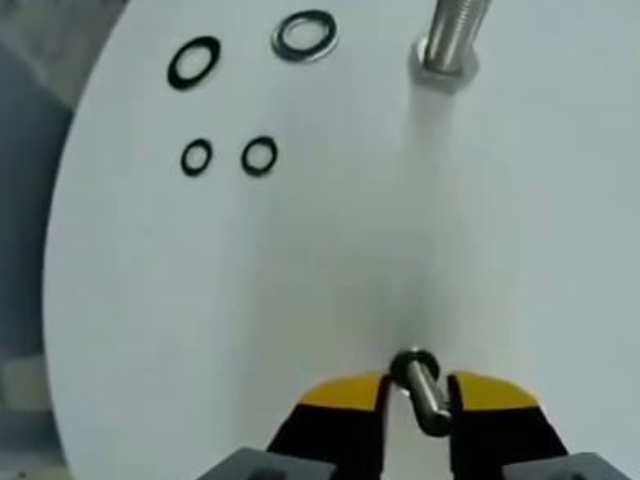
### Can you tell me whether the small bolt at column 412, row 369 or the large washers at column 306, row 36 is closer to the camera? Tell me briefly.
The small bolt is closer.

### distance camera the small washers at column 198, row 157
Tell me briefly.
I'd say 16.0 cm.

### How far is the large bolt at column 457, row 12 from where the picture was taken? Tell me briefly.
9.7 cm, roughly.

